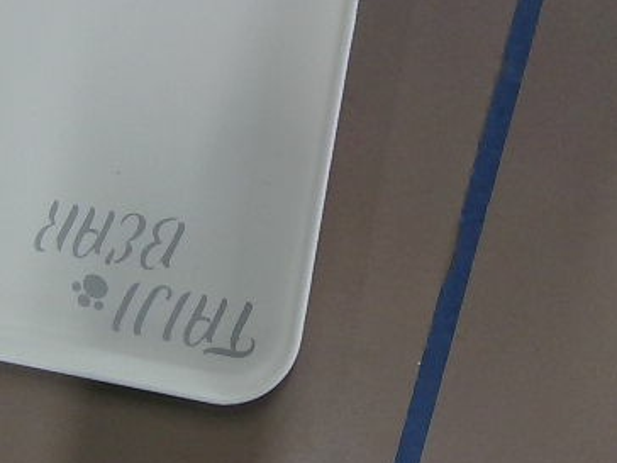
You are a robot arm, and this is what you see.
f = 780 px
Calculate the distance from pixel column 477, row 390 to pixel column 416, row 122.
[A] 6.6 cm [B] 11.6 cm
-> B
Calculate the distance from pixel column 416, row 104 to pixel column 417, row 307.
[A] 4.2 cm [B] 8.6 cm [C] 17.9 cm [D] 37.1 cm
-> B
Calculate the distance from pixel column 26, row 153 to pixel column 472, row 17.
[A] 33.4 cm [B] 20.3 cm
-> B
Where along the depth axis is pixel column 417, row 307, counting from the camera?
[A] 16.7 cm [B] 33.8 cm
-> B
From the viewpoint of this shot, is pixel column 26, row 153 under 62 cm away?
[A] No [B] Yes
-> B
